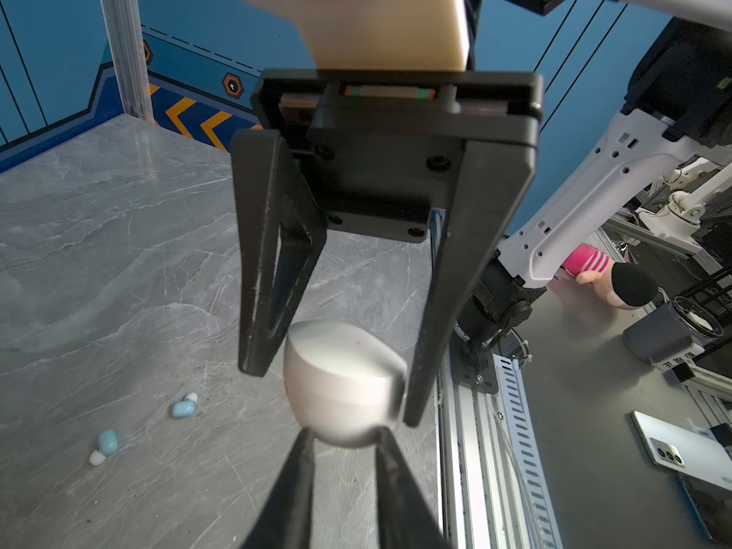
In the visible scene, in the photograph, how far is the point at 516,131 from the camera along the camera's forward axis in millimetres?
89

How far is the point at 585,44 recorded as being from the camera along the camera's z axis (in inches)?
20.56

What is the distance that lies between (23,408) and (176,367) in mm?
129

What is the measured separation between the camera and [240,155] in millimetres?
103

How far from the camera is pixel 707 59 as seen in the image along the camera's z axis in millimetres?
271

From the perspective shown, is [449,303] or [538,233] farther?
[538,233]

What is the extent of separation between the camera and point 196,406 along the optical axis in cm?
32.5

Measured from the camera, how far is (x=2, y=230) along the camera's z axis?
371 mm

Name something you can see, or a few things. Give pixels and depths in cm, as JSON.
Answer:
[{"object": "white charging case", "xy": [345, 379], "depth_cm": 9.0}]

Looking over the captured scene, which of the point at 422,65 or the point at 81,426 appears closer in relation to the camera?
the point at 422,65

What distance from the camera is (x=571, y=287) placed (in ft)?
2.433

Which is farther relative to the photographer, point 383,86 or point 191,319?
point 191,319

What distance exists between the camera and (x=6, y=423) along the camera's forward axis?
262 millimetres

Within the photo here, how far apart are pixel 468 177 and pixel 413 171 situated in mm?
24

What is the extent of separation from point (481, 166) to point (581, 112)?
656 mm

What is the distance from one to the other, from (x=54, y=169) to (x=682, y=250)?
5.329 feet

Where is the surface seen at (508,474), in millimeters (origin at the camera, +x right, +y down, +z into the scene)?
(177, 233, 403)

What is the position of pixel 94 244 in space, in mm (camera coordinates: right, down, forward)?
(-379, -39, 402)
